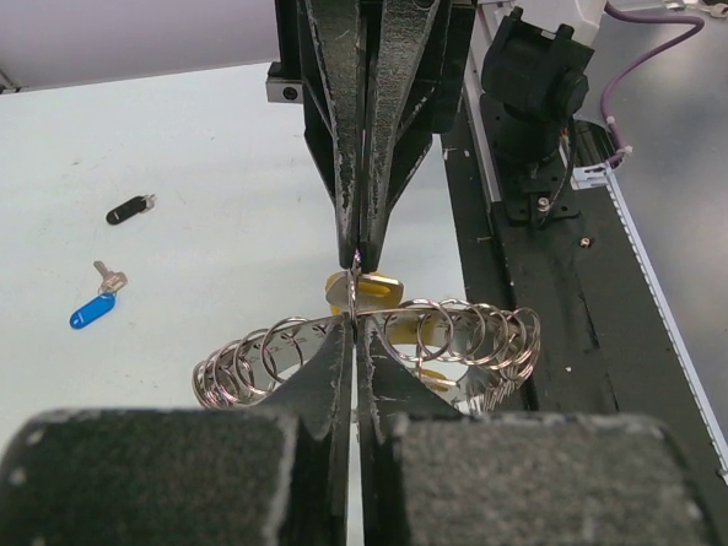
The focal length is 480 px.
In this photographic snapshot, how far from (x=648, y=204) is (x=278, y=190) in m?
0.386

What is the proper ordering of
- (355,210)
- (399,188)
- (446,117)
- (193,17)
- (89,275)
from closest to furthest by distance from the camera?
(355,210), (399,188), (446,117), (89,275), (193,17)

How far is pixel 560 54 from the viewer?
387 millimetres

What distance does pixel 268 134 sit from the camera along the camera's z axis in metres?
0.595

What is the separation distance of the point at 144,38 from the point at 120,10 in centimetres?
4.6

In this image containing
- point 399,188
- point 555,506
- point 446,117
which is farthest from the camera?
point 446,117

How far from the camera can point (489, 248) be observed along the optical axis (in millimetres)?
480

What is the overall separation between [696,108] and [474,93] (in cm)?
24.7

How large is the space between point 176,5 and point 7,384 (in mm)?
550

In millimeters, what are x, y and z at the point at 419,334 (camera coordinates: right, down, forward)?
(19, 21, 164)

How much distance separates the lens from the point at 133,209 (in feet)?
1.787

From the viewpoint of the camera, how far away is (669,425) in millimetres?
358

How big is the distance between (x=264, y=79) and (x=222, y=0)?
0.140 meters

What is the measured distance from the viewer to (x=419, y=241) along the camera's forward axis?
48.3 cm

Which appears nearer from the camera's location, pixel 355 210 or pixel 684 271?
pixel 355 210

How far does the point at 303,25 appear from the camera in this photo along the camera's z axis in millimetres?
165

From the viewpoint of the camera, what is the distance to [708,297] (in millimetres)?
412

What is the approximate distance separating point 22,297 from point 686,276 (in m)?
0.652

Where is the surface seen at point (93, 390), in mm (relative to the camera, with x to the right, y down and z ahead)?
(-245, 107, 430)

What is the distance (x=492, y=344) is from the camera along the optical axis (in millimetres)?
177

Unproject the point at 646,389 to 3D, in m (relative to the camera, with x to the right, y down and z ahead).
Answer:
(0.221, 0.091, 0.374)

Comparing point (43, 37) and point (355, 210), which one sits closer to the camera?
point (355, 210)

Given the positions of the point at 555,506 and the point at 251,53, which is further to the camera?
the point at 251,53
